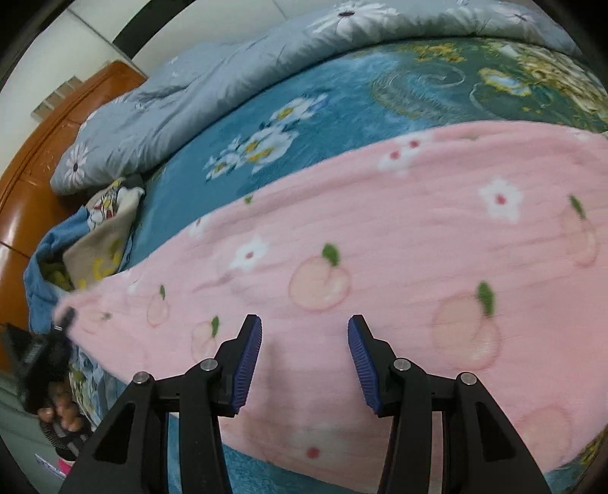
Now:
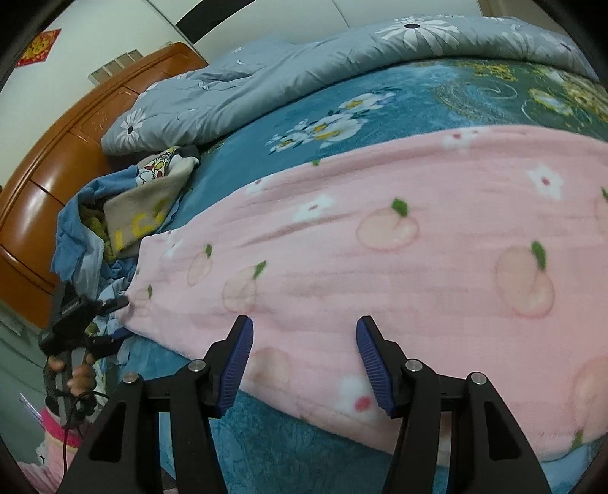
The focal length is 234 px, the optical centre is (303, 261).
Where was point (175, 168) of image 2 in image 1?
[122, 204]
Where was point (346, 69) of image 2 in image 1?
[278, 72]
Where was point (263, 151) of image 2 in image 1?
[200, 178]
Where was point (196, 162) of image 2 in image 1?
[141, 193]
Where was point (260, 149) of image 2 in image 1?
[198, 175]
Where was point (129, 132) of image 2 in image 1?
[75, 170]
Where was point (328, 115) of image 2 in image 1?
[260, 130]
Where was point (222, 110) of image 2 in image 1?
[160, 133]
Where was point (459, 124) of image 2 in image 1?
[397, 129]
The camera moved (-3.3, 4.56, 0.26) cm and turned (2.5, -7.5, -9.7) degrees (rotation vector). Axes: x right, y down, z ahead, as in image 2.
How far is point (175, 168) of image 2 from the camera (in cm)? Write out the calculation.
In image 1: (122, 204)
Lens distortion: too large to triangulate
Depth by eye ≈ 49.5 cm
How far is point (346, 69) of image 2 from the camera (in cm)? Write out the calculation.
In image 1: (278, 72)
Lens distortion: too large to triangulate
Depth by eye ≈ 37.3 cm
